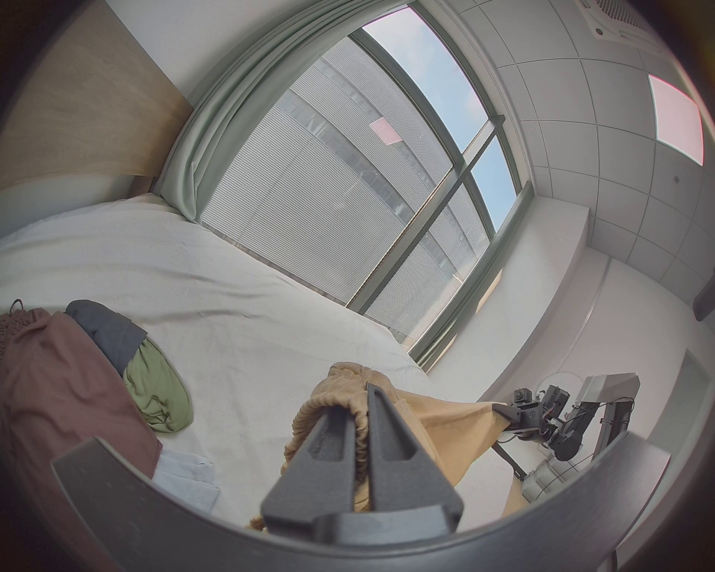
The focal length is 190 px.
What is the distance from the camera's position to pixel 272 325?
60.6 centimetres

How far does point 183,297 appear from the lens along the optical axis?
1.284 feet

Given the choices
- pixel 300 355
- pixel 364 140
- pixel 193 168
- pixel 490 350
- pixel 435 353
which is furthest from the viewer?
pixel 435 353

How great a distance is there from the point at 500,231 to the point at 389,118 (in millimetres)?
1756

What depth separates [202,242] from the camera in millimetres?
703

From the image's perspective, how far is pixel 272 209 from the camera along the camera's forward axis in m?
1.103

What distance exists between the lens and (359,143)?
114.3 cm

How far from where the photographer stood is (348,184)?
1.245 m

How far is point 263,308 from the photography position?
65.4cm

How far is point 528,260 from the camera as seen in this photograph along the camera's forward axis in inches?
67.91

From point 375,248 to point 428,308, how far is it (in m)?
0.933

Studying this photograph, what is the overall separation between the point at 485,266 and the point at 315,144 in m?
2.031

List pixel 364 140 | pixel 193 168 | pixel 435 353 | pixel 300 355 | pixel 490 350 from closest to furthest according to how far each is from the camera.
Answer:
pixel 300 355, pixel 193 168, pixel 364 140, pixel 490 350, pixel 435 353

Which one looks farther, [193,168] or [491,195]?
[491,195]

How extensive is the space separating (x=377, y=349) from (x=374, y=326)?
1.438 ft

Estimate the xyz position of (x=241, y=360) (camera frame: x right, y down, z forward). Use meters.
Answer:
(-0.268, 0.171, 0.391)

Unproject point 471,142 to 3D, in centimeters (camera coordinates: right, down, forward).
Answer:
(114.1, -142.9, 146.7)

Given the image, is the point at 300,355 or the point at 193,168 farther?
the point at 193,168

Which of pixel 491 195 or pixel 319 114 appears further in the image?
pixel 491 195

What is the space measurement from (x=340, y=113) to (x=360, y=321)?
145.2cm

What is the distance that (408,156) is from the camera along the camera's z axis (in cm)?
132.9

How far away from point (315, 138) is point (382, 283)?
1.152 m

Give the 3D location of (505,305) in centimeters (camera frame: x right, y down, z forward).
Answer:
(160.0, 21.0, 176.7)
